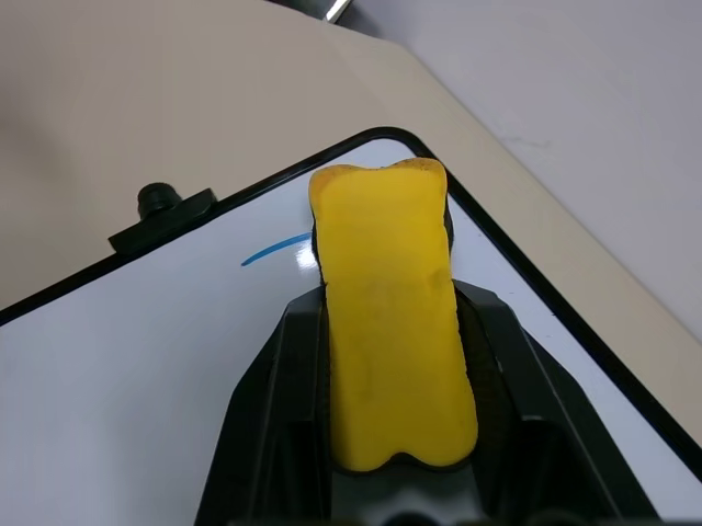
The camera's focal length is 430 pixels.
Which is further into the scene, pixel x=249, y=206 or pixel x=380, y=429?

Pixel x=249, y=206.

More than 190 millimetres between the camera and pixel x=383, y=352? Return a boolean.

False

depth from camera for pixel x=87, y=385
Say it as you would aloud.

One hundred seven millimetres.

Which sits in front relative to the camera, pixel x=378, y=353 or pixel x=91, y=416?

Pixel x=378, y=353.

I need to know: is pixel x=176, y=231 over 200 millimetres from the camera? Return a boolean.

False

